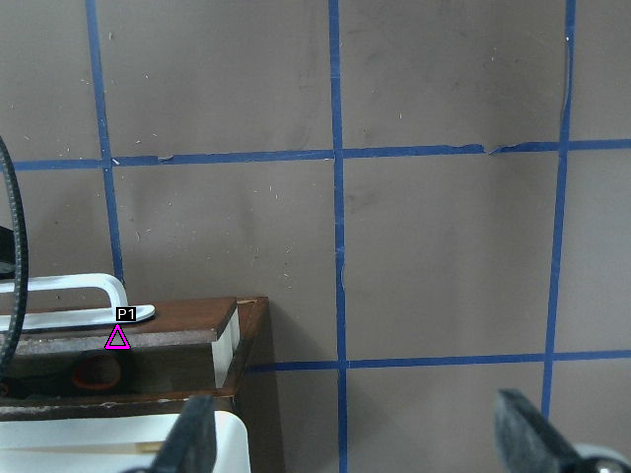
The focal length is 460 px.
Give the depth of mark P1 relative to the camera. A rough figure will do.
Approximately 0.35 m

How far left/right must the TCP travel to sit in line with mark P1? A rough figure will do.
0.17 m left

